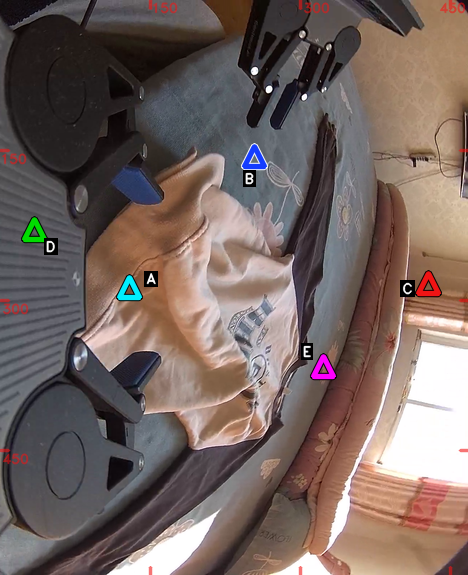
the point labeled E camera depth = 75.9 cm
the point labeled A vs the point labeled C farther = the point labeled C
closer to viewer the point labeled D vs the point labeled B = the point labeled D
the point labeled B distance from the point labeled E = 66.1 cm
